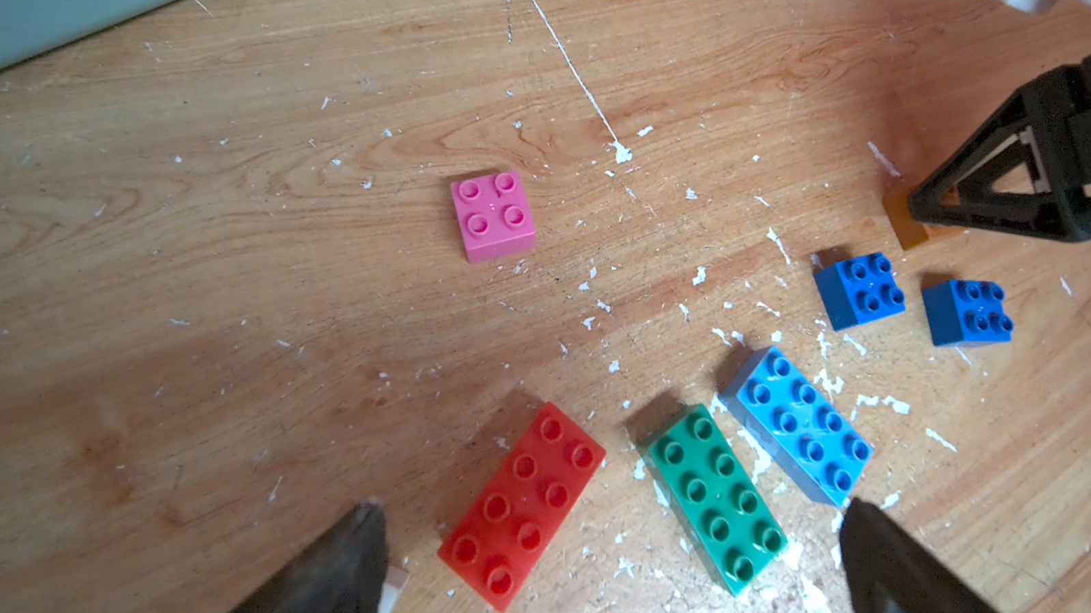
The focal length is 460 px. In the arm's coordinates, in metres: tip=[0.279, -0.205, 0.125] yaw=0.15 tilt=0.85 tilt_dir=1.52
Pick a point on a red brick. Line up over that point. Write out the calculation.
Red brick: at (523, 508)
Spot straight below the gripper: (557, 491)
Error right in the image ≈ -0.012 m
Error up in the image ≈ -0.005 m
Image right, in the arm's axes = (cos(yaw), sin(yaw)) = (cos(0.15), sin(0.15)) = (0.989, 0.149)
Image up, in the arm's axes = (-sin(yaw), cos(yaw)) = (-0.149, 0.989)
Move = error right · image right + error up · image up = -0.012 · (0.989, 0.149) + (-0.005) · (-0.149, 0.989) = (-0.011, -0.007) m
Goal = tip + move = (0.279, -0.205) + (-0.011, -0.007) = (0.268, -0.212) m
Length of the move = √((-0.011)² + (-0.007)²) = 0.013 m
Lined up before moving (within 0.02 m)? 0.013 < 0.02, so yes
